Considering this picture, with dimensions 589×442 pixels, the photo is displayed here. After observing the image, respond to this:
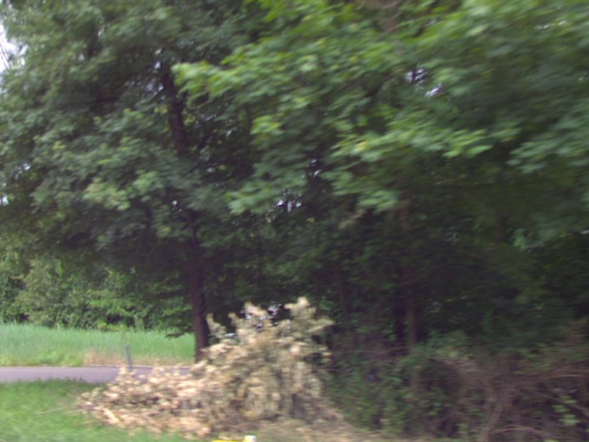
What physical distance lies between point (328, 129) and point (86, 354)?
1499cm

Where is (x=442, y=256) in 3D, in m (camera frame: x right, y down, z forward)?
(1.72, 0.43, 8.94)

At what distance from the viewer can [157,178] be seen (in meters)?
7.91

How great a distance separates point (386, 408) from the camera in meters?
9.31

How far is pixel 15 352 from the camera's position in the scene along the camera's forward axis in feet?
62.8

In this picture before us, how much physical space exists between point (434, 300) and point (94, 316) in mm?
22975

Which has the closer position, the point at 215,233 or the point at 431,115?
the point at 431,115

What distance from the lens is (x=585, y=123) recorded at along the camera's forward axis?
21.3 feet

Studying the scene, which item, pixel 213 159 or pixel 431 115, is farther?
pixel 213 159

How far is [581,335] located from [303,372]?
3331 mm

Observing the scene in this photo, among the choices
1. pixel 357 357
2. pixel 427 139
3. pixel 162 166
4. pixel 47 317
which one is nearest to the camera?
pixel 427 139

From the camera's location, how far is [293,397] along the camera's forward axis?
23.9 feet

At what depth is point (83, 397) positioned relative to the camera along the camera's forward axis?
384 inches

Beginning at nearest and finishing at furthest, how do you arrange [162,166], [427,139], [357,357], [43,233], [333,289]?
[427,139], [162,166], [357,357], [43,233], [333,289]

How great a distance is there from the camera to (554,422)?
9.32m

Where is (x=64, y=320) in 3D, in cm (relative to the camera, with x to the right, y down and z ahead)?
(-1102, 457, 3202)

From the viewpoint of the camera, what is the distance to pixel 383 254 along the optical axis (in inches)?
369

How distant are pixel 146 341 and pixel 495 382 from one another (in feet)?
55.1

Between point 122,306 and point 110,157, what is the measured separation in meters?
22.8

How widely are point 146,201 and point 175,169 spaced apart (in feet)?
1.81

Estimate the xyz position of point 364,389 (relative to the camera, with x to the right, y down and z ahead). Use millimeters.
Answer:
(898, 2168, 9459)

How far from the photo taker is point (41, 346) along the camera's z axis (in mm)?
19763

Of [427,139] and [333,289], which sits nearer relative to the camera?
[427,139]
